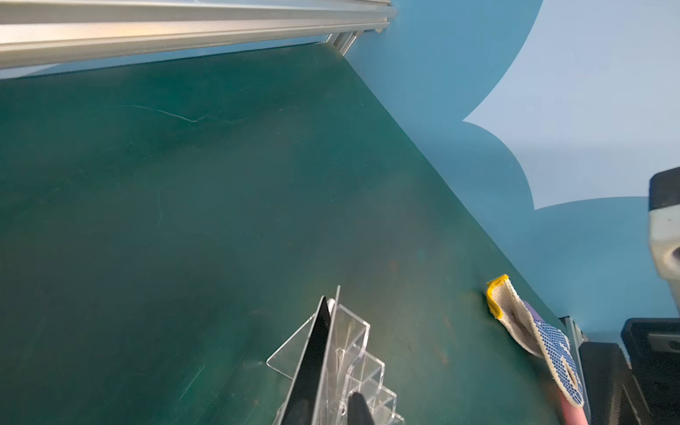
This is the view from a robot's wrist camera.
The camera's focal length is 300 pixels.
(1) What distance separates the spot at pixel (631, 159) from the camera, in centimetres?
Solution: ~51.4 cm.
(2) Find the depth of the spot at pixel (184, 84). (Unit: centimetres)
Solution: ~27.8 cm.
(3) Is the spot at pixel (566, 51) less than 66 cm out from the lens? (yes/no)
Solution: Yes.
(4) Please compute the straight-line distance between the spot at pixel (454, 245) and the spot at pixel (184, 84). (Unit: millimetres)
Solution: ~409 mm.
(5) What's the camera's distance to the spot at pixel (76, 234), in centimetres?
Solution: ~16.3 cm.
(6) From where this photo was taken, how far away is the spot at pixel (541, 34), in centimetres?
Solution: ~49.9 cm.
